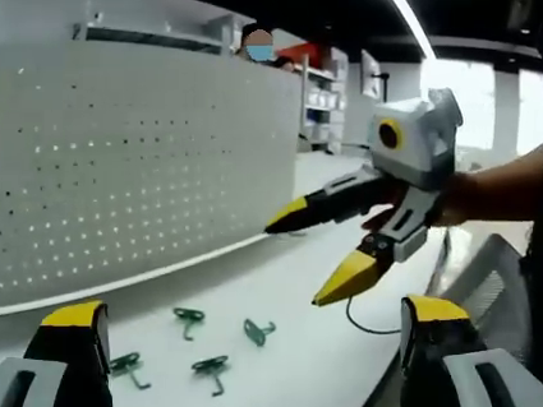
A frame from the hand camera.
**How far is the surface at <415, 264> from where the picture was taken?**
Roughly 506 mm from the viewpoint.

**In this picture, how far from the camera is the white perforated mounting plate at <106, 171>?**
The depth is 324 mm.

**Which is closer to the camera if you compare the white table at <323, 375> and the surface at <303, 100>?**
That's the white table at <323, 375>.

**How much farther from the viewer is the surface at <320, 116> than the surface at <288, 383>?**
About 4128 mm.

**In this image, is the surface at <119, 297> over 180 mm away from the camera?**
Yes

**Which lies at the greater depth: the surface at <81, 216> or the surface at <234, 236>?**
The surface at <234, 236> is farther.

